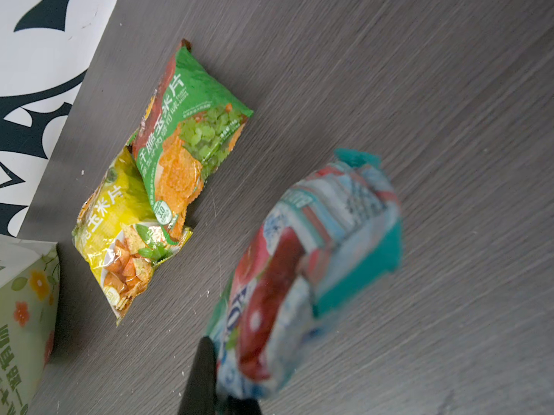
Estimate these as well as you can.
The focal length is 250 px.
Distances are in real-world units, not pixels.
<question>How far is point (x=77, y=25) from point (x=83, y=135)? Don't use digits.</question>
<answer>six inches</answer>
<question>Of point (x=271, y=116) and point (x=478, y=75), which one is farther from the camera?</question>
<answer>point (x=271, y=116)</answer>
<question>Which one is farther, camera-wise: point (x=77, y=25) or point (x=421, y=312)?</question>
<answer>point (x=77, y=25)</answer>
